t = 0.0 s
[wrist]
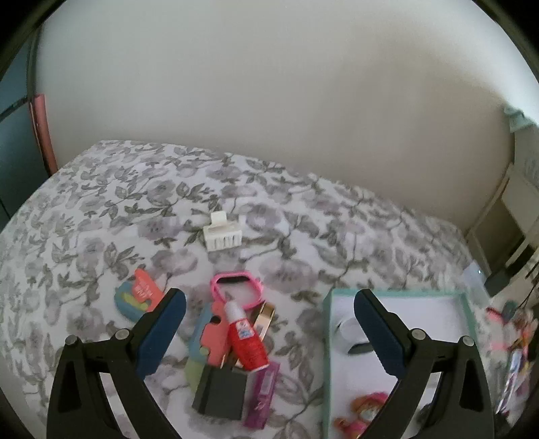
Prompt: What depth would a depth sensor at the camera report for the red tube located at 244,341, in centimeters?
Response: 17.2 cm

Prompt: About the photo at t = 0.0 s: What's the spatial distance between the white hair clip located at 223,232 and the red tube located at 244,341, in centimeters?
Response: 14.7 cm

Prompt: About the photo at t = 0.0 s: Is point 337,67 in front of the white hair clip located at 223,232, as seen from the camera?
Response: No

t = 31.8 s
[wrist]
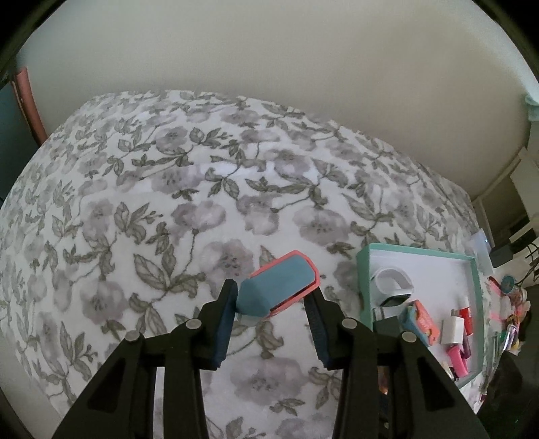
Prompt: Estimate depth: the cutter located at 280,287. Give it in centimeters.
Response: 9.9 cm

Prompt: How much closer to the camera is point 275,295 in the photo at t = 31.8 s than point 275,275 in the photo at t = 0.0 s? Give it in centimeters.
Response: 17.5 cm

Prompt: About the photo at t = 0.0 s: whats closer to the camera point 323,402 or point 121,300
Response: Point 323,402

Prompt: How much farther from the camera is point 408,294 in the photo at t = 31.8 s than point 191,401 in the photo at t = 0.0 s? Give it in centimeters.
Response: 4.6 cm

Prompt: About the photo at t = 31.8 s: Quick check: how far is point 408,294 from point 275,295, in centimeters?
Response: 19.3 cm

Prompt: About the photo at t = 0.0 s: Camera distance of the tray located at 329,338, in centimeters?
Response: 19.3 cm

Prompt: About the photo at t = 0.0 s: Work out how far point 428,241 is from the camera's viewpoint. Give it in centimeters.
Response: 36.0 cm

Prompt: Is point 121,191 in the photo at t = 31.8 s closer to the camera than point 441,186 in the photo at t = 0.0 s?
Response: Yes

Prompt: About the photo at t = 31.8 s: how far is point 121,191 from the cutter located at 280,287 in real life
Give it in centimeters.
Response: 26.6 cm

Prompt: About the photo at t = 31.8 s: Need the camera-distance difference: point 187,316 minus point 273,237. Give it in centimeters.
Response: -5.6 cm

